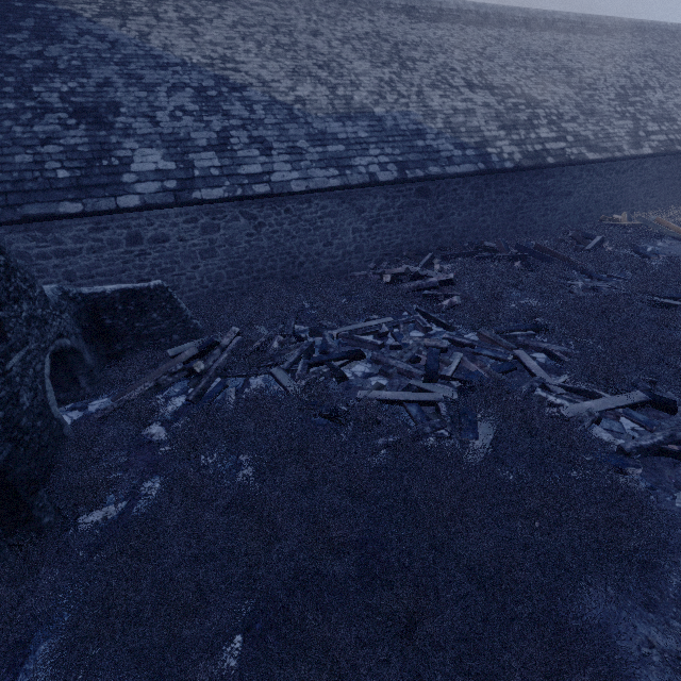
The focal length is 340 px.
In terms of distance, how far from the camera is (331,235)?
10219mm

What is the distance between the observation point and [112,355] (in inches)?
266

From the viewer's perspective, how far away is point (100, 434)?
5375 mm

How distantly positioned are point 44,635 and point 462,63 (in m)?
18.5

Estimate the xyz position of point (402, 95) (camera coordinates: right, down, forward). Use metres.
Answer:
(2.11, -8.29, 11.52)

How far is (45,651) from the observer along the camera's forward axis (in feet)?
9.59

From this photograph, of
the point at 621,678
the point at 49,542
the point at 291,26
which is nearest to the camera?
the point at 621,678

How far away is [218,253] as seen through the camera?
360 inches

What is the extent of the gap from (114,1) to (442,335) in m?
13.2

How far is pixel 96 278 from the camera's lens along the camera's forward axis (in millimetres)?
8242

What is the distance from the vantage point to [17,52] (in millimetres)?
8414

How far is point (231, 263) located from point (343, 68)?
7743 mm

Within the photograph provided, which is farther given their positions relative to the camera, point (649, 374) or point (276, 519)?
point (649, 374)

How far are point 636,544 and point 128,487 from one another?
5543 mm

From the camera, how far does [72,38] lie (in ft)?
29.4

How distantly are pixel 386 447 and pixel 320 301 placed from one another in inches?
206

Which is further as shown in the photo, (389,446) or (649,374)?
(649,374)

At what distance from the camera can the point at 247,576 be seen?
3.26 meters

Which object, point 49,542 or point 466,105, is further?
point 466,105

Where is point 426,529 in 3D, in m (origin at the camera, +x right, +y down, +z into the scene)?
(0.86, 1.90, 3.42)

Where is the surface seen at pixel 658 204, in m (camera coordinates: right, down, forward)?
(15.10, -6.45, 16.19)

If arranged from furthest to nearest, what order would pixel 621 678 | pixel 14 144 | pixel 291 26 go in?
1. pixel 291 26
2. pixel 14 144
3. pixel 621 678

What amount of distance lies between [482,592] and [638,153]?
1828 cm
